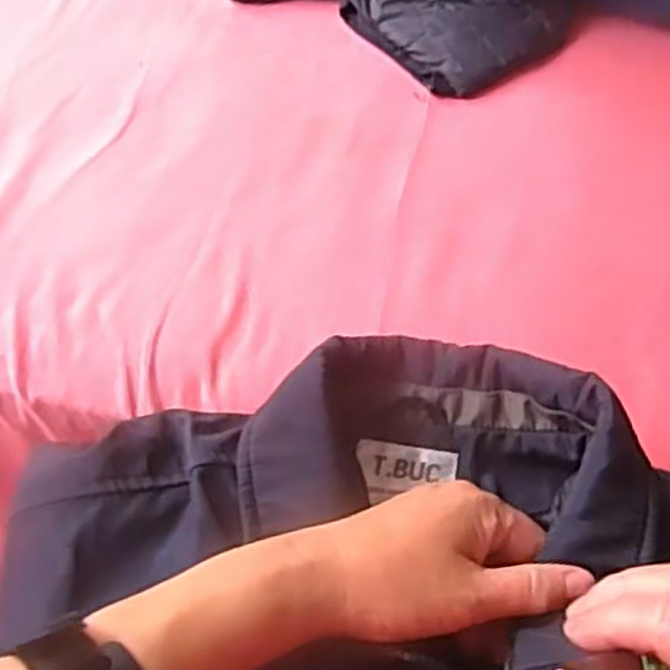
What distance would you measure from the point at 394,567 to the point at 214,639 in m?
0.072

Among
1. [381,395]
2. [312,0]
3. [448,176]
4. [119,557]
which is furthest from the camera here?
[312,0]

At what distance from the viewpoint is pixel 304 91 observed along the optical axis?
64.9cm

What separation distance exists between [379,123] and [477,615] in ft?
1.301

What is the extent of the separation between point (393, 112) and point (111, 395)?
277 mm

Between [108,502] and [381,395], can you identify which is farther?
[381,395]

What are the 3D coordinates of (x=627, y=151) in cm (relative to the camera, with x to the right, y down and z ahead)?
(21.0, -13.0, 63.6)

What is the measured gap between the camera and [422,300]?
0.581 m

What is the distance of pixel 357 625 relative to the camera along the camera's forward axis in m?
0.331

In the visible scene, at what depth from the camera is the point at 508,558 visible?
1.238 feet

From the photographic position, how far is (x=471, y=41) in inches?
26.04

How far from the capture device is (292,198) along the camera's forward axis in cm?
60.7

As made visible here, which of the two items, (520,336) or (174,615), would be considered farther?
(520,336)

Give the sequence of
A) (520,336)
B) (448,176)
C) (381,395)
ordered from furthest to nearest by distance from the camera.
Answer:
(448,176) → (520,336) → (381,395)

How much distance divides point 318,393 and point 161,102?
32.4 centimetres

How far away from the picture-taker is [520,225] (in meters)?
0.611

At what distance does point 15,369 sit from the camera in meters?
0.587

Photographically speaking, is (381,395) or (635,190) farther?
(635,190)

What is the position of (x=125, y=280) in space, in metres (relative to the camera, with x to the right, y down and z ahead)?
(-0.134, -0.034, 0.598)

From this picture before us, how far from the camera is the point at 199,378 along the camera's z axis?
57.0 centimetres

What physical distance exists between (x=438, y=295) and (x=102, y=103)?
28.0 centimetres

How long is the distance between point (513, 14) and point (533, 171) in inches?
5.11

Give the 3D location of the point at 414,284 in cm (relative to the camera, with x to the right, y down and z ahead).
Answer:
(5.3, -3.3, 58.6)
